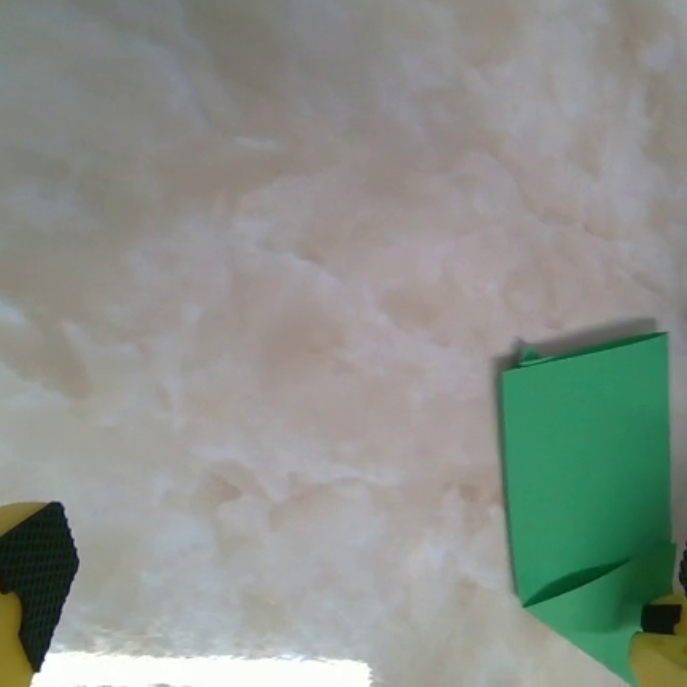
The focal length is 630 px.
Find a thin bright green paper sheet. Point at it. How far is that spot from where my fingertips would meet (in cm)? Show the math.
Where the fingertips would meet: at (378, 539), depth ≈ 9.4 cm
Thin bright green paper sheet: at (586, 412), depth ≈ 26.5 cm
Forward = object depth - fingertip depth = 26.5 - 9.4 = 17.1 cm
Right of the fingertips ≈ 9.0 cm
Down from the fingertips ≈ 0.9 cm
Total distance = √(forward² + right² + down²) = √(17.1² + 9.0² + 0.9²) = 19.3 cm
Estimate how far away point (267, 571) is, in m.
0.202
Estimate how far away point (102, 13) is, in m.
0.173
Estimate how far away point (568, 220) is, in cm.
25.8
